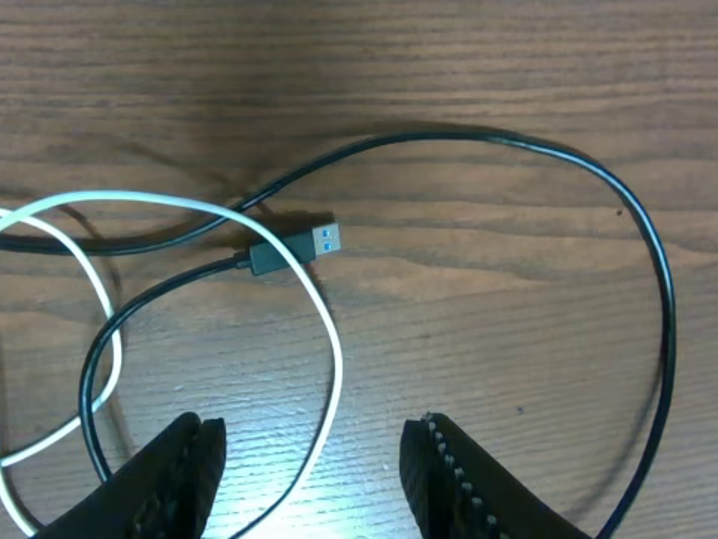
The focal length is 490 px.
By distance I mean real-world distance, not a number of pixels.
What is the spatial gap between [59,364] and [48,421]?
0.024 m

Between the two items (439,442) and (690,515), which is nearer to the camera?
(439,442)

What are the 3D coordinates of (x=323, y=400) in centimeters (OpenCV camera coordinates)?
(-1.6, 5.7, 21.0)

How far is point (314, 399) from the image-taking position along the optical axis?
210mm

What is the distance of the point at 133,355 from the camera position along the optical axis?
0.193m

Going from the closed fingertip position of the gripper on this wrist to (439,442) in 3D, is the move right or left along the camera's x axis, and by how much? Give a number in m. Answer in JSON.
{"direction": "right", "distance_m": 0.023}

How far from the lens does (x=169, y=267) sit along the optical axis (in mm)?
196

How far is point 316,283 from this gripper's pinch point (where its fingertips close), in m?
0.118

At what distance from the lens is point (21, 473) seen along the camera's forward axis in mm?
183

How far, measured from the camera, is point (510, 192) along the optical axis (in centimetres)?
22.9

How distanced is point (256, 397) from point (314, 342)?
0.112 feet

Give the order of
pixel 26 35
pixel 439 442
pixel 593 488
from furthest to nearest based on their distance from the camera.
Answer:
pixel 593 488, pixel 26 35, pixel 439 442

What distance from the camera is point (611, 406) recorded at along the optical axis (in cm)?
24.1

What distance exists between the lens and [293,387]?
0.681 feet

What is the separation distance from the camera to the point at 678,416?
0.817ft

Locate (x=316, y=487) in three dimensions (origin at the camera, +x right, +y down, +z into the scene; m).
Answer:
(-0.019, 0.095, 0.210)

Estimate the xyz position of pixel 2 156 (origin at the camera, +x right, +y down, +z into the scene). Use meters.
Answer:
(-0.143, -0.045, 0.181)

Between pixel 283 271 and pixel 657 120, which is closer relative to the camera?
pixel 283 271

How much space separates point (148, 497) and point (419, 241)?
171 mm

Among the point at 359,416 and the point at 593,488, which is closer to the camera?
the point at 359,416

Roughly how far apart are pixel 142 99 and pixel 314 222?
0.087 m

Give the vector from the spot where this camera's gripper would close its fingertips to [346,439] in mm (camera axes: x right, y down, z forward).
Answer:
(4, 40, 118)

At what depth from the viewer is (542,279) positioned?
0.232 meters

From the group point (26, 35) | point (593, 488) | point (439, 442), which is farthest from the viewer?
point (593, 488)

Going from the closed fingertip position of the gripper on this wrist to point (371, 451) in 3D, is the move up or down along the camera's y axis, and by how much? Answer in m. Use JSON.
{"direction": "down", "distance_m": 0.046}

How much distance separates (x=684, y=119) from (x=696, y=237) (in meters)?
0.057

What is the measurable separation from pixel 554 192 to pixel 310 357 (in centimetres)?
13.5
